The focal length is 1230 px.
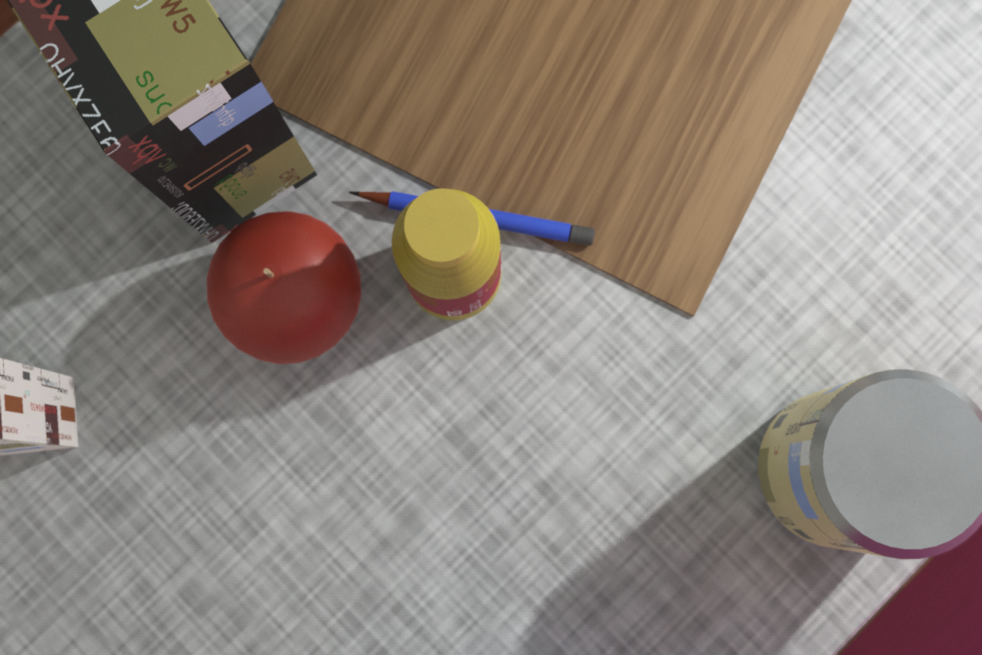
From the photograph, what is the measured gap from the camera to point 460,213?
1.616ft

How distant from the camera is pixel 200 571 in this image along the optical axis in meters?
0.583

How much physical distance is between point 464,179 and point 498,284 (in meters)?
0.058

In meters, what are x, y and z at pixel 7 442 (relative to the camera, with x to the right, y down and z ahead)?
(-0.206, 0.049, 0.524)

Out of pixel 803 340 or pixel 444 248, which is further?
pixel 803 340

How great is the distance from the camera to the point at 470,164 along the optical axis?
0.604m

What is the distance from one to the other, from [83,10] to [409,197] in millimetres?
189

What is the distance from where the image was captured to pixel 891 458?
47.6cm

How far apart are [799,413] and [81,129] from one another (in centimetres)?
37.3

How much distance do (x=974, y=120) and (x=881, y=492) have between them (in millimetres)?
230

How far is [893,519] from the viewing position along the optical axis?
473 mm

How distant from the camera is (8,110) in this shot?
615 millimetres

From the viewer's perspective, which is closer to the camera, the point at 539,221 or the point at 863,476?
the point at 863,476

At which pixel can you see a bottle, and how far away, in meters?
(448, 253), 0.490 meters

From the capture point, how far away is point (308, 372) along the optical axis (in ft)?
1.951

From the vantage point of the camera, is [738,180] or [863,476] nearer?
[863,476]

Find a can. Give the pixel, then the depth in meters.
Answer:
(878, 465), 0.476 meters

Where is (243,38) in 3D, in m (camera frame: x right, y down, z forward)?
(-0.124, -0.145, 0.618)

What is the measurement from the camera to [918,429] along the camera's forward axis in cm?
47.8
